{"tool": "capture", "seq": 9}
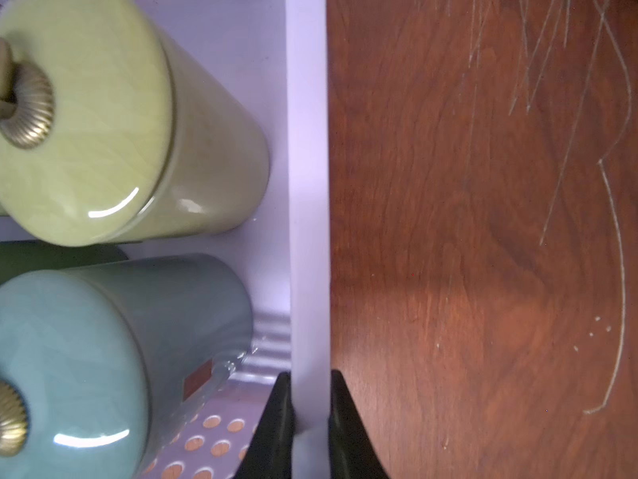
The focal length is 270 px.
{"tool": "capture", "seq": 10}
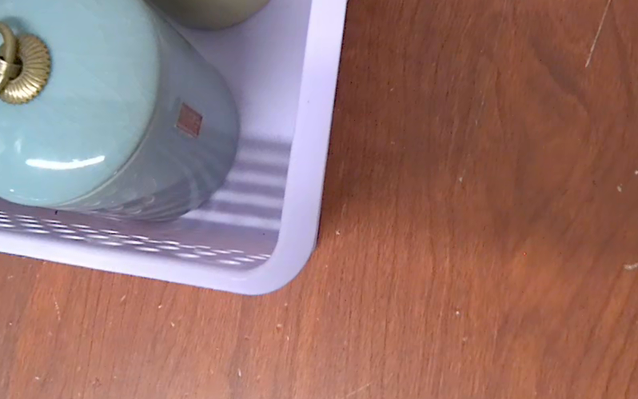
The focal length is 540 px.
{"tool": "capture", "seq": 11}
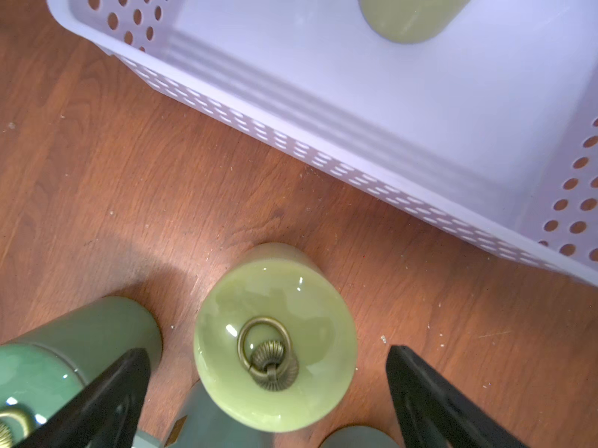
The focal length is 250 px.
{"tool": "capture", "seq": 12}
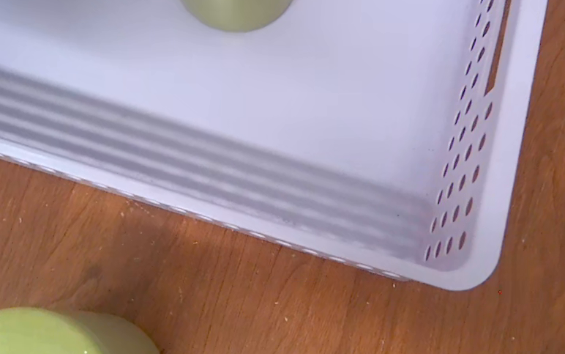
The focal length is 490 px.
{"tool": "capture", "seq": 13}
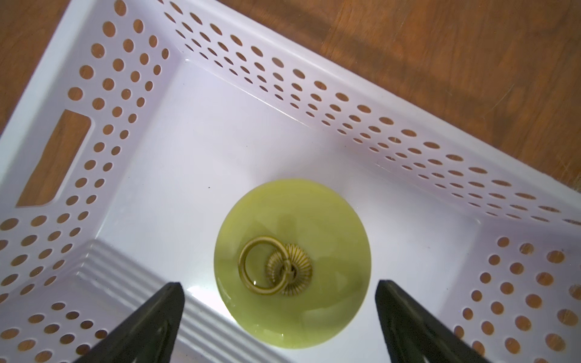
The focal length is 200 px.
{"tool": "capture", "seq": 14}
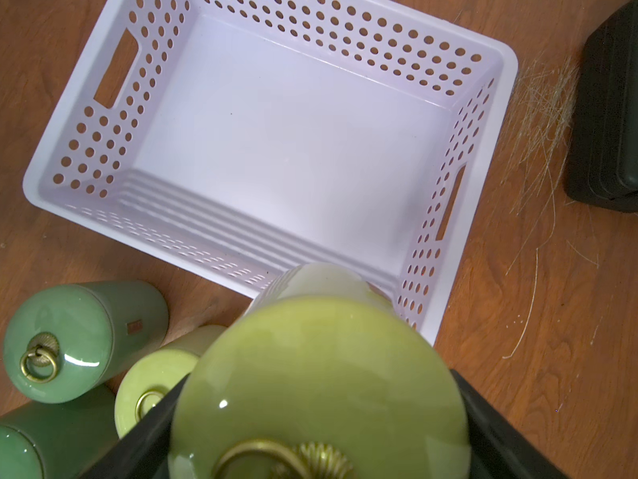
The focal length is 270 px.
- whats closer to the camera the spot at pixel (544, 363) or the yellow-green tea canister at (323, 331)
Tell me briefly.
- Pretty sure it's the yellow-green tea canister at (323, 331).
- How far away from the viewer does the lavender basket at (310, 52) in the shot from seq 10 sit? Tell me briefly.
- About 0.162 m from the camera.
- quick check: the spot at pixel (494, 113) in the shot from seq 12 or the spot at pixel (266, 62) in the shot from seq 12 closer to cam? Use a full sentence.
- The closer one is the spot at pixel (494, 113) in the shot from seq 12.
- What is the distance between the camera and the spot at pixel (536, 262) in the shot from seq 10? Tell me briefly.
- About 0.218 m.
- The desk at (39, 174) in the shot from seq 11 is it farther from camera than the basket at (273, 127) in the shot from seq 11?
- yes
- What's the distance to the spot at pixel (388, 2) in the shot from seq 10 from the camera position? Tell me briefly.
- Looks like 0.240 m.
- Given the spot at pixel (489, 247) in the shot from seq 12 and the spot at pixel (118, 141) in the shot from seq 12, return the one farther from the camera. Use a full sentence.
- The spot at pixel (118, 141) in the shot from seq 12 is deeper.
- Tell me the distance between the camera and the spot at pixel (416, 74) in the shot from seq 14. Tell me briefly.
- It's about 0.271 m away.
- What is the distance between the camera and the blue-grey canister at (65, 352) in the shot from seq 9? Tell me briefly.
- It's about 0.086 m away.
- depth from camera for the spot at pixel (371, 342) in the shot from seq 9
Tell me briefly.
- The depth is 0.150 m.
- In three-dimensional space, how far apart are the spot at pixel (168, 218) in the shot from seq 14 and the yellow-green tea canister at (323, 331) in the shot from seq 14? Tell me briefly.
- The distance is about 0.273 m.
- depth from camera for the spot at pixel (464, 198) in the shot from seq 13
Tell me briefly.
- I'd say 0.156 m.
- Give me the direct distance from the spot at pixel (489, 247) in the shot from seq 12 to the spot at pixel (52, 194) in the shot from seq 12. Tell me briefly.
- 0.232 m
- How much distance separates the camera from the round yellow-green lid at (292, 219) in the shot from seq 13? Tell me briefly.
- Somewhere near 0.098 m.
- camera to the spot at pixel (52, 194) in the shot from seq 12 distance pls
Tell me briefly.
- I'd estimate 0.285 m.
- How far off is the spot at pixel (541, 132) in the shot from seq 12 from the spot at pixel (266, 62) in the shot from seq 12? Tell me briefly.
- Roughly 0.171 m in a straight line.
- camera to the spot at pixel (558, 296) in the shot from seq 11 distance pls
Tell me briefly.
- Its depth is about 0.225 m.
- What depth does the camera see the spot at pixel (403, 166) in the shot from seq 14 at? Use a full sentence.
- The camera is 0.289 m from the spot at pixel (403, 166) in the shot from seq 14.
